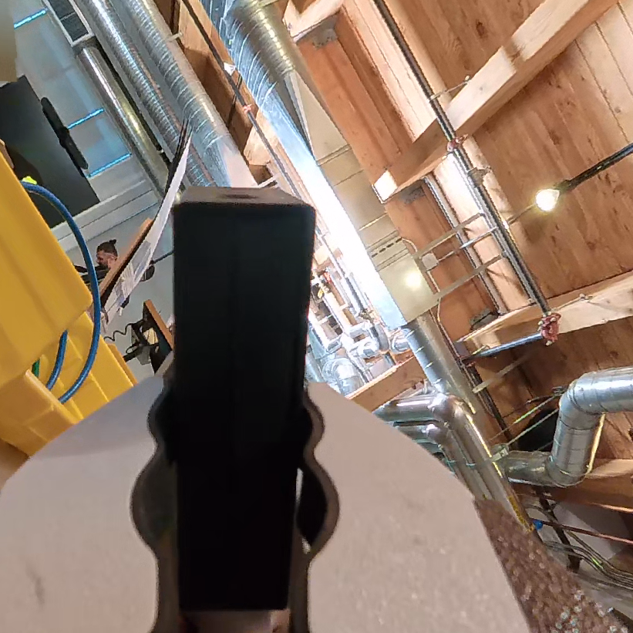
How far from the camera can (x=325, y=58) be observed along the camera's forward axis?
4.930 meters

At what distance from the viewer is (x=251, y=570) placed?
0.392 feet

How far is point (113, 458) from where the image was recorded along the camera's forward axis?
0.310ft

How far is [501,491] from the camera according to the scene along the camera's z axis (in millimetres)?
3844

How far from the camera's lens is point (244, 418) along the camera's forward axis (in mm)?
113

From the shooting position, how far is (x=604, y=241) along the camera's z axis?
376.5 cm

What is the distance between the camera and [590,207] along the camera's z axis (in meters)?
3.737
